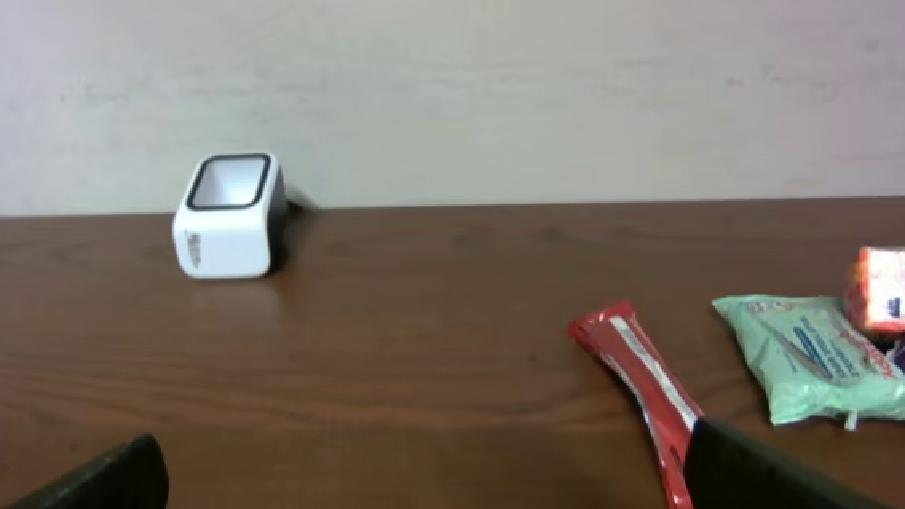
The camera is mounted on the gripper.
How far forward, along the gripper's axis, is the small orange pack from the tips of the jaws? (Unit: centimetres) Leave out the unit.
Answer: 22.9
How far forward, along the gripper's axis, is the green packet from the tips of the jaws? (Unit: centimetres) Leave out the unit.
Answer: 19.9
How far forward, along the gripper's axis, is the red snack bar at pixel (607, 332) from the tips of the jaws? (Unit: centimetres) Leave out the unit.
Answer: 25.4
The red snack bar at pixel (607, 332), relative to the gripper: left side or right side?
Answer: right
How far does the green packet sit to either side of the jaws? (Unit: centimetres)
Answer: 25.2 right
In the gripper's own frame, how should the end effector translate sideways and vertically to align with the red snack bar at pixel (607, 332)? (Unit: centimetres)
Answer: 13.8 right, 11.5 down
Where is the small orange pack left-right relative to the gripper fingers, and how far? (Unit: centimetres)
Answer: 30.0 right
